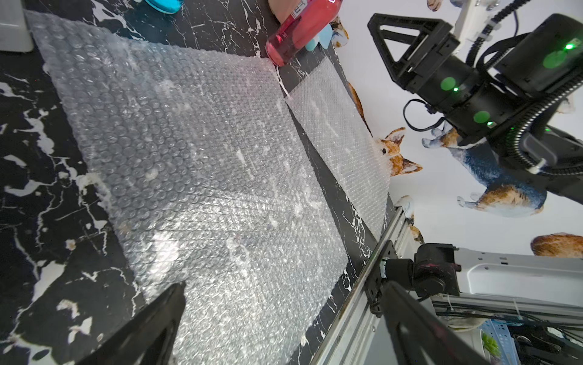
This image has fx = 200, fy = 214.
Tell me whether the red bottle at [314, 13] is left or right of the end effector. Right, I think.
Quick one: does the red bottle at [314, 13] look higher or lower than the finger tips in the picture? In the picture, the red bottle at [314, 13] appears higher than the finger tips.
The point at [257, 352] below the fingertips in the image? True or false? True.
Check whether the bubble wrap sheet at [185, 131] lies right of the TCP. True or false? false
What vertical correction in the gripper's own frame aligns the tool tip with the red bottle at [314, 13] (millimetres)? Go 160 millimetres up.
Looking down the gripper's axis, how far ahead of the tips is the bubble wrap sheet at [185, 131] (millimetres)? 177 millimetres.
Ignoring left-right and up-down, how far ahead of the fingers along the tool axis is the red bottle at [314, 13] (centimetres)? About 33.6 centimetres along the axis.
